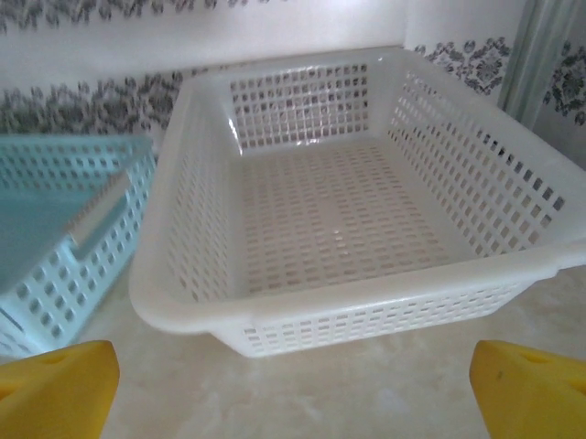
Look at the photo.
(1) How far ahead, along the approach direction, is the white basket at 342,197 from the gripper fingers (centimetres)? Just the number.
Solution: 28.3
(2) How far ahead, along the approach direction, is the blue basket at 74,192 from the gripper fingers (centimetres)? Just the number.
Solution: 32.3
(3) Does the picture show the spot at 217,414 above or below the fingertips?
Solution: below
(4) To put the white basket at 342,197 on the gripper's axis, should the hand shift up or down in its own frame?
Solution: down
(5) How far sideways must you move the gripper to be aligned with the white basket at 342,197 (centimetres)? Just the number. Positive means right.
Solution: +5.2
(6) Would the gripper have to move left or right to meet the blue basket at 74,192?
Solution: left
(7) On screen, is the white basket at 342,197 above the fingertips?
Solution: yes
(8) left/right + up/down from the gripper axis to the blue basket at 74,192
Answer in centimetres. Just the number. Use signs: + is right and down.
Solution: [-25.4, +7.6]
